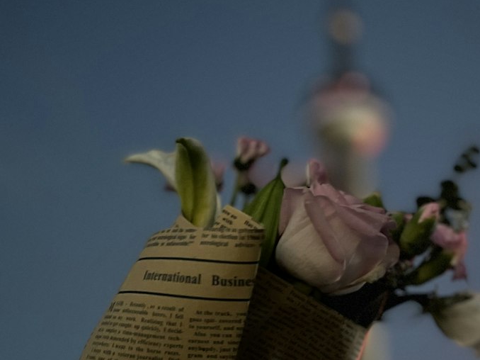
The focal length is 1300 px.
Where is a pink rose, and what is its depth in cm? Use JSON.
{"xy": [333, 237], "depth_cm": 60.3}
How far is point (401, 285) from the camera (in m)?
0.667
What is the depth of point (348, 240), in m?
0.605
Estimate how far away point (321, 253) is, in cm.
60.4
